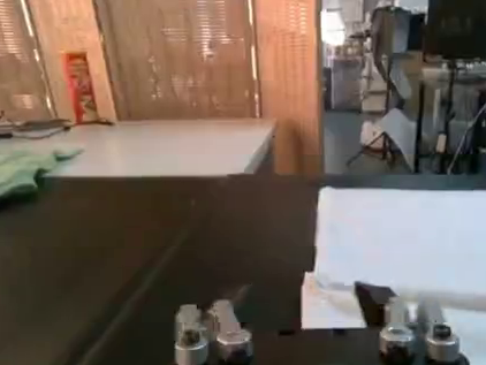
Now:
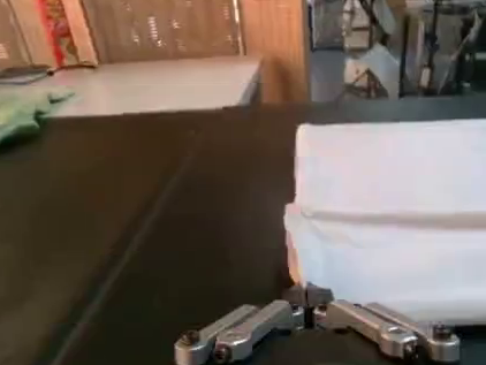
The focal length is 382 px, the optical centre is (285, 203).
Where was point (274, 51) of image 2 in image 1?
[289, 114]
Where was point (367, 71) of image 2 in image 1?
[384, 134]
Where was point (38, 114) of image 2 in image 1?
[40, 173]
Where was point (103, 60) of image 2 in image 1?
[122, 116]
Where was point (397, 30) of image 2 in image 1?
[414, 96]
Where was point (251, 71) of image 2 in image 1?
[265, 133]
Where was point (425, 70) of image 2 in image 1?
[441, 136]
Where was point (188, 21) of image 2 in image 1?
[208, 83]
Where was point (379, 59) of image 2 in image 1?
[395, 122]
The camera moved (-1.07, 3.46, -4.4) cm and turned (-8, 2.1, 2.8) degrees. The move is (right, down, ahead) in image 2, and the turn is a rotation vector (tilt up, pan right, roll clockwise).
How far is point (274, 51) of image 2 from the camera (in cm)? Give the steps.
Match in image 1: (289, 114)
Lens distortion: small
Corrected for the turn = (289, 114) rotated by (8, -2.1, -2.8) degrees = (269, 56)
Parallax in x = 269 - 274 = -5 px, too small to triangulate
Estimated depth: about 113.8 cm
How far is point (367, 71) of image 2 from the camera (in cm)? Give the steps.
Match in image 1: (384, 134)
Lens distortion: small
Corrected for the turn = (384, 134) rotated by (8, -2.1, -2.8) degrees = (368, 73)
Parallax in y = 73 - 71 = 2 px, too small to triangulate
Estimated depth: about 343.6 cm
